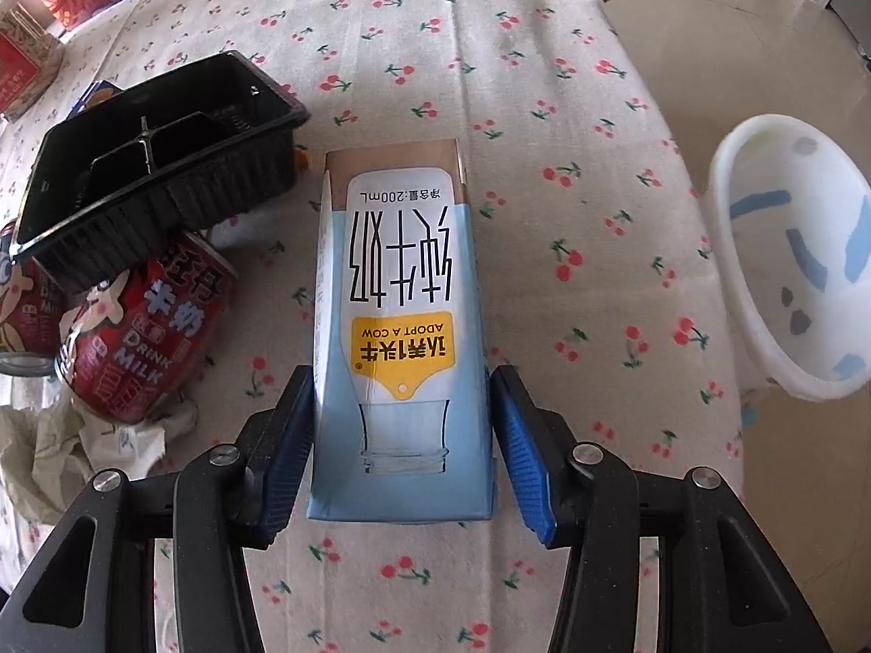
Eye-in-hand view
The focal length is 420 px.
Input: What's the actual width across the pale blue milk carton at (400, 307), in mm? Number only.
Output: 44
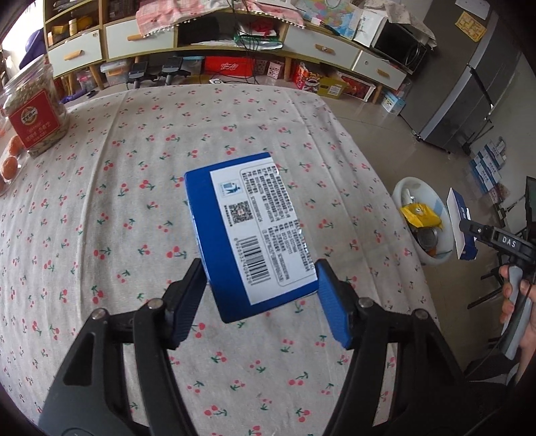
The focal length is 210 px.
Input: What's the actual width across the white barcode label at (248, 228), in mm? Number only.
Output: 39
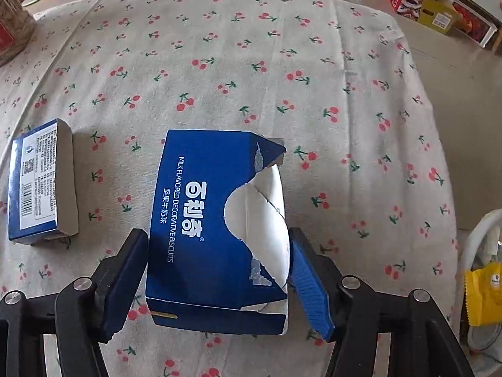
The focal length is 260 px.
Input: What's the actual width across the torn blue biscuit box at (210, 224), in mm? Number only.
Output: 60
